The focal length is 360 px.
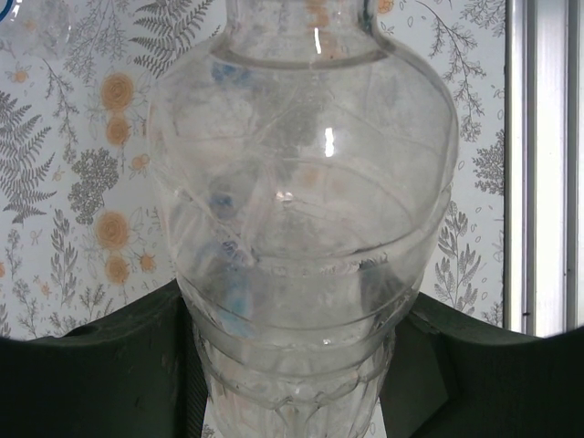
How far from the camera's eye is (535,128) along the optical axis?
290 mm

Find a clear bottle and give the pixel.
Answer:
(301, 210)

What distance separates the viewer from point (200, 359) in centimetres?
10.8

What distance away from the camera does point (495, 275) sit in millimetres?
299

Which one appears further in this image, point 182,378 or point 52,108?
point 52,108

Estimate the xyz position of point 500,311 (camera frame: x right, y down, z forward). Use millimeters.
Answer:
(179, 78, 299)

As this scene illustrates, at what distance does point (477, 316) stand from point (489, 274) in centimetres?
3.7

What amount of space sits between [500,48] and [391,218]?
6.56 inches

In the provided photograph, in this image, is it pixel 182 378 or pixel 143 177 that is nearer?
pixel 182 378

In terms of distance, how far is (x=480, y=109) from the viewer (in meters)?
0.30

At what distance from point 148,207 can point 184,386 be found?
30.6 centimetres

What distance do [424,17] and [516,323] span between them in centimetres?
27.2

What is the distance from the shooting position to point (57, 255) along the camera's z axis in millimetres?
398

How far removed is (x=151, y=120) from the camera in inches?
14.34

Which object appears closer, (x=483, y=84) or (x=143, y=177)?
(x=483, y=84)

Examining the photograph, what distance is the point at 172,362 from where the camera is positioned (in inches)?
3.36

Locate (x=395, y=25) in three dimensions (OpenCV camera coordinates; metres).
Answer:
(0.094, -0.171, 0.312)

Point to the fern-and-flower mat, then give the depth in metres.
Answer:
[74,182], 0.391 metres

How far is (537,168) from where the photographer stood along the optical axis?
29.0cm
